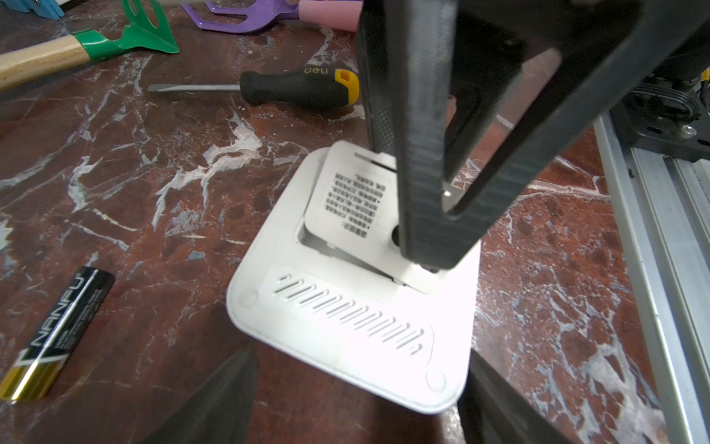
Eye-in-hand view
- Would you say the alarm seen at (346, 326) or the battery seen at (58, 333) is farther from the gripper's fingertips?
= battery
- So in this frame, is the green hand rake seen at (126, 37) off to the right or the left of the gripper?
= left
- To reach the screwdriver seen at (300, 87), does the battery seen at (58, 333) need to go left or right, judging by the image?
= right
- Using the battery seen at (58, 333) as the origin, is the screwdriver seen at (300, 87) up or down along the image's vertical axis?
= up
- I need the gripper to get closer to the thin cover plate seen at (346, 208). In the image, should it go down or up?
= up
- For the screwdriver seen at (300, 87) to reach the battery seen at (58, 333), which depth direction relative to the camera is needed: farther or closer?
= closer
- The thin cover plate seen at (346, 208) stays put; to reach it, must the screwdriver seen at (300, 87) move farther from the camera or closer to it?
= closer
- Going by the photo, to move the thin cover plate seen at (346, 208) to where the battery seen at (58, 333) is, would you go right or left?
= left
